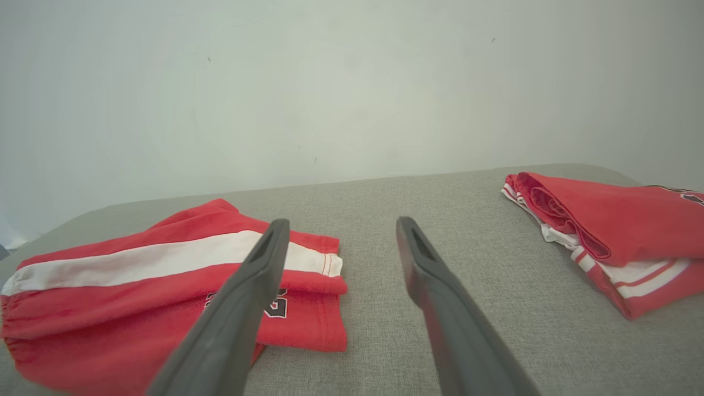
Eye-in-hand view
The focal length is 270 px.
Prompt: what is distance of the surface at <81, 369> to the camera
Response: approx. 17.1 cm

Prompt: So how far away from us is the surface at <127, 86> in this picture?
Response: approx. 57.8 cm

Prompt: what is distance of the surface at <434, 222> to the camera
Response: approx. 29.8 cm

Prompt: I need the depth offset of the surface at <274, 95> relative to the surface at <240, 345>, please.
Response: approx. 48.5 cm

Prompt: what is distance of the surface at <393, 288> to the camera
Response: approx. 22.6 cm

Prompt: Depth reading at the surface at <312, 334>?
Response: approx. 18.1 cm

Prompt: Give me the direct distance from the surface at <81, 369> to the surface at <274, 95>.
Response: approx. 49.8 cm

